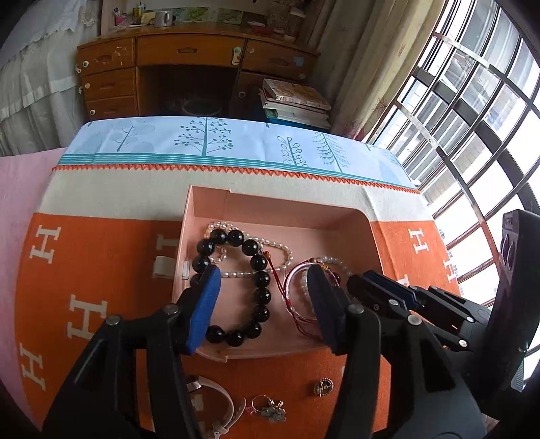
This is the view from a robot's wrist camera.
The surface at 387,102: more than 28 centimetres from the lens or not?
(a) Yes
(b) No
a
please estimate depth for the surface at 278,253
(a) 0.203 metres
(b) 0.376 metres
a
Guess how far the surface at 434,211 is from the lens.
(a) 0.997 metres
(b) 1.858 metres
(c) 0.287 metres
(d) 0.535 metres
d
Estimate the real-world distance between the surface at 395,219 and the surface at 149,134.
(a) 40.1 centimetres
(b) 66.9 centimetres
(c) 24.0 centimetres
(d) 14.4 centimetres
a
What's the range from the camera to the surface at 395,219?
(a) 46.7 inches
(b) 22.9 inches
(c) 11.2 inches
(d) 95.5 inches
c
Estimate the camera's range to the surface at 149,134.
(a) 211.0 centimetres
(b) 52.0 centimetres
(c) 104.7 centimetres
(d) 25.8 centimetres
d
